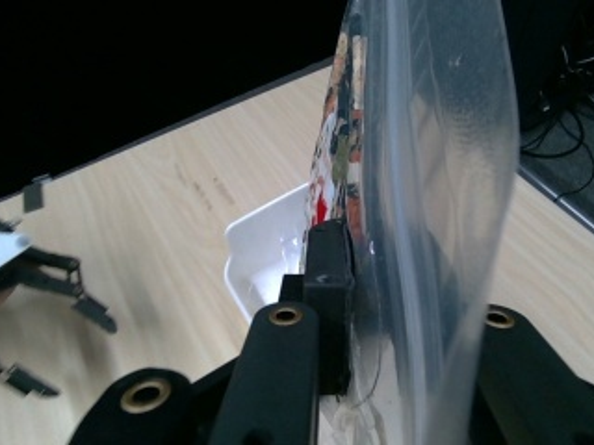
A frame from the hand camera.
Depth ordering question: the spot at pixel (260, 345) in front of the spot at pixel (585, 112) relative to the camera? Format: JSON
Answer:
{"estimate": true}
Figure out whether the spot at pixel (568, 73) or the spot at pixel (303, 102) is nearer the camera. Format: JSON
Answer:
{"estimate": "spot at pixel (303, 102)"}
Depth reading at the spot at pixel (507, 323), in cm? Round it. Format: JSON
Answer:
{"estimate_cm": 7}
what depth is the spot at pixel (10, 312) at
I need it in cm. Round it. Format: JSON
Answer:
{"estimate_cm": 43}
